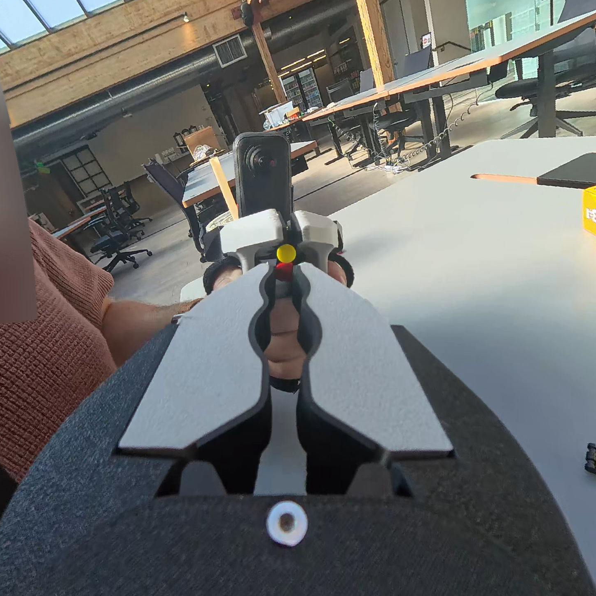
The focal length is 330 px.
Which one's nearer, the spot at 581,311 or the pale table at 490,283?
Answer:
The spot at 581,311.
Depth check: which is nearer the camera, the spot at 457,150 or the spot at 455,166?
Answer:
The spot at 455,166.
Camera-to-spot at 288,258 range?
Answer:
0.134 metres.
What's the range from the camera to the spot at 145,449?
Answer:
0.062 metres.
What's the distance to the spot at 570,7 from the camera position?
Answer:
2.448 metres.
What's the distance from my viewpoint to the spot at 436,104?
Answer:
2.920 metres.
